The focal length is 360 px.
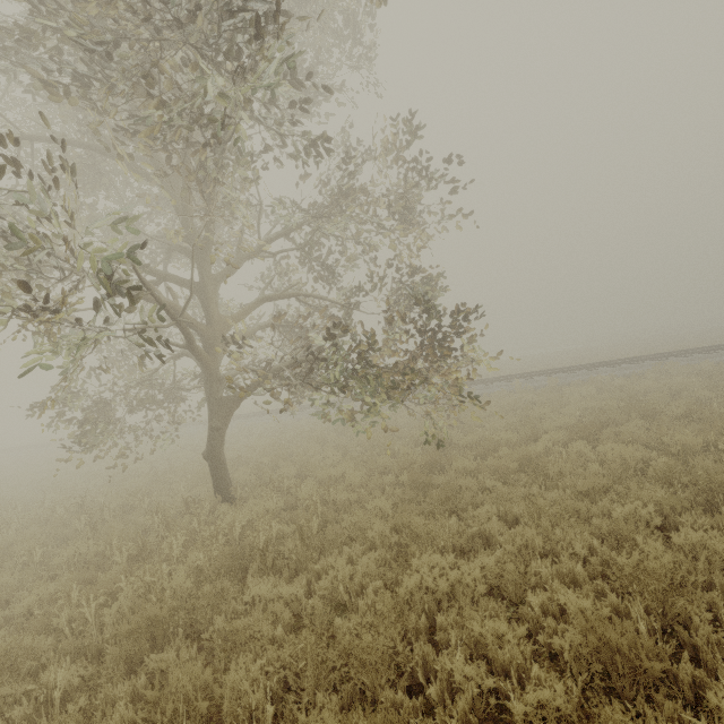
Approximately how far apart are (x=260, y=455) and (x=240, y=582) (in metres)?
7.71

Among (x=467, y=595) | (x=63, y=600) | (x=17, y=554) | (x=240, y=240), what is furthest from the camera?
(x=240, y=240)

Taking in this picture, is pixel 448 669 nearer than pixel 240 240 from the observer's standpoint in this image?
Yes

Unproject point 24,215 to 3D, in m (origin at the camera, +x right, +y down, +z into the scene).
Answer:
(-8.93, -3.88, 9.58)

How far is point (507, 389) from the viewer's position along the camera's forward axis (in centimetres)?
1947

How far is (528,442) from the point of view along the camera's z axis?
9922mm

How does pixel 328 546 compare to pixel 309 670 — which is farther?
pixel 328 546

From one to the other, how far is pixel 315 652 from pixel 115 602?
3327mm

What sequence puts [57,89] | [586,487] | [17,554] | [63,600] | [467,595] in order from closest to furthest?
[467,595], [57,89], [63,600], [586,487], [17,554]

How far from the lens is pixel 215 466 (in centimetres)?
891

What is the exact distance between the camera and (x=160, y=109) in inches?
169

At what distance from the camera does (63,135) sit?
8.86 meters

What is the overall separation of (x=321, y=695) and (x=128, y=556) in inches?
199

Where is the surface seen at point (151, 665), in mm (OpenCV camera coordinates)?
(-2354, 3389, 4039)

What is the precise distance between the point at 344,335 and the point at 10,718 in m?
8.32

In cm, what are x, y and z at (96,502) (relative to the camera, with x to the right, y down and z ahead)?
(-816, 433, 1114)

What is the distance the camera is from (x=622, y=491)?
6.02 metres

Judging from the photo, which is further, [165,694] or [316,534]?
[316,534]

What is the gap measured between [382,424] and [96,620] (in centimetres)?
548

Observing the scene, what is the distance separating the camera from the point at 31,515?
9.94 m

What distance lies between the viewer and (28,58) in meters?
5.18

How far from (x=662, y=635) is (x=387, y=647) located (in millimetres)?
2804

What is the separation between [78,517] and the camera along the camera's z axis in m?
8.82
